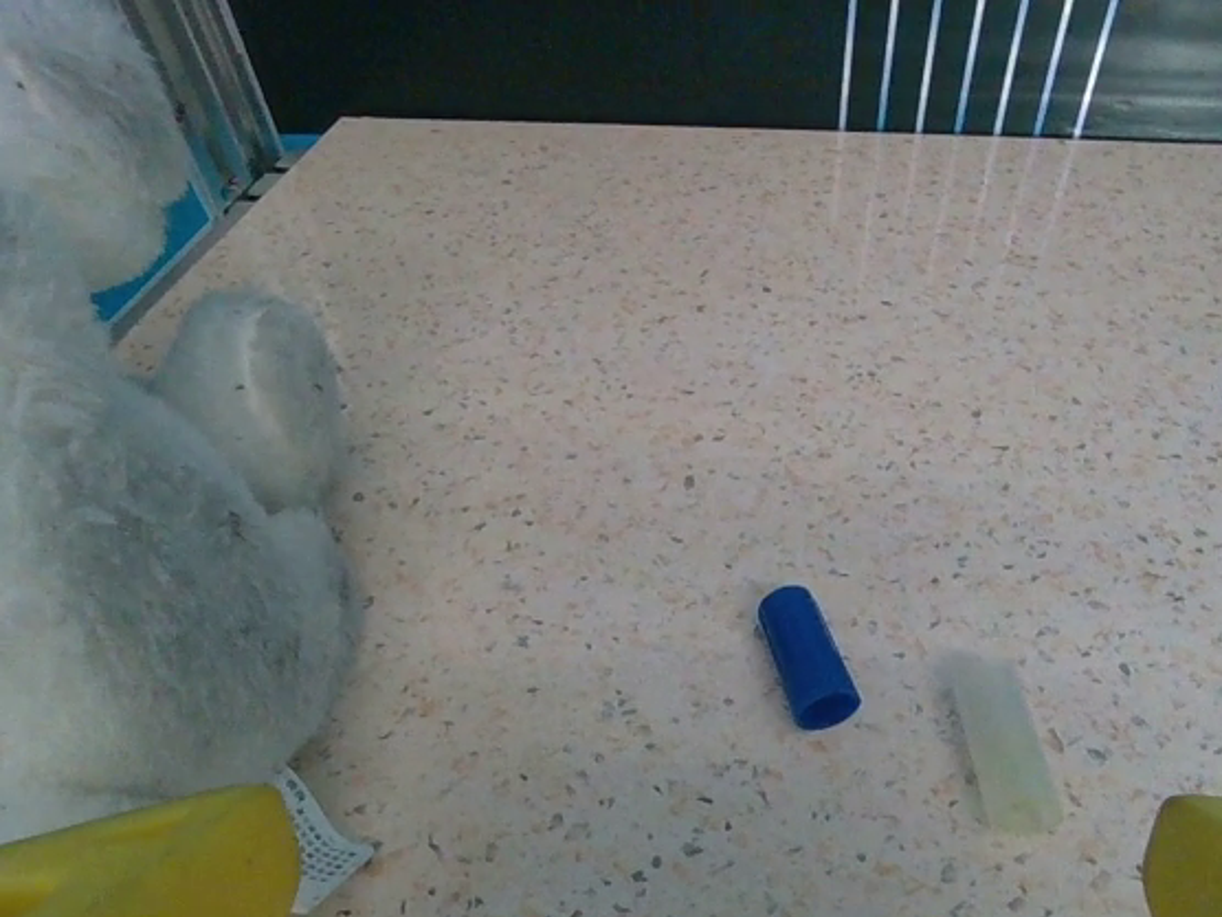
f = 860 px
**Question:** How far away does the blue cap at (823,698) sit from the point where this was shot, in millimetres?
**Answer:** Looks like 197 millimetres.

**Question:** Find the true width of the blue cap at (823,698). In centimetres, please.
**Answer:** Looks like 1.4 centimetres.

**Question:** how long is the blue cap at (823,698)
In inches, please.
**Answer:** I'd say 1.4 inches.

